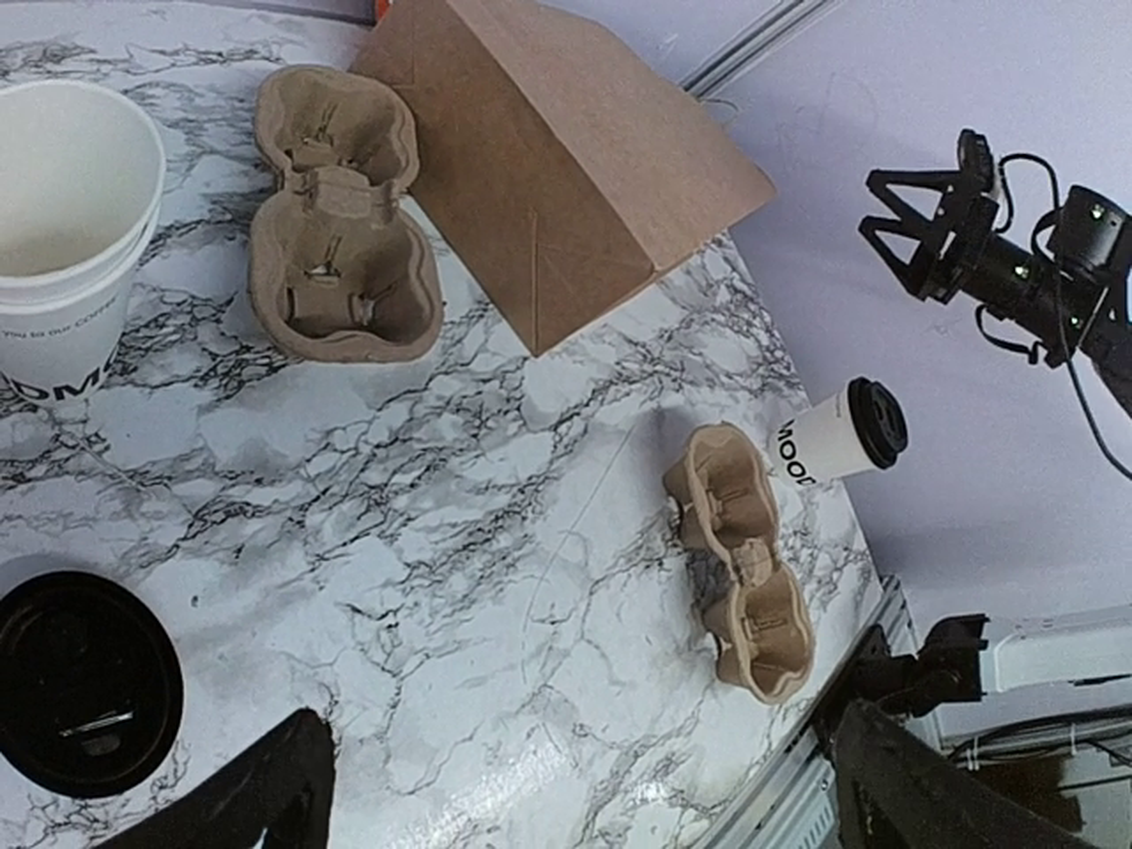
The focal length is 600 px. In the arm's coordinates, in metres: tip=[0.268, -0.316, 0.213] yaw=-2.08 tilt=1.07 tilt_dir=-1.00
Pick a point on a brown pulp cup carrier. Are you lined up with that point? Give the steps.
Brown pulp cup carrier: at (344, 282)
Spot straight below the gripper: (295, 707)
Gap right in the image ≈ -0.013 m, ignoring height (the point only appears right of the landing spot because of the viewpoint)
Gap up in the image ≈ 0.230 m
Image right, in the arm's axes = (cos(yaw), sin(yaw)) = (cos(-2.08), sin(-2.08)) = (-0.487, -0.873)
Image up, in the arm's axes = (-sin(yaw), cos(yaw)) = (0.873, -0.487)
Move = gap right · image right + gap up · image up = -0.013 · (-0.487, -0.873) + 0.230 · (0.873, -0.487) = (0.207, -0.101) m
Goal = tip + move = (0.268, -0.316) + (0.207, -0.101) = (0.475, -0.417) m
Distance to move = √(0.207² + (-0.101)²) = 0.230 m
Lined up (within 0.02 m)? 0.230 ≥ 0.02, so no
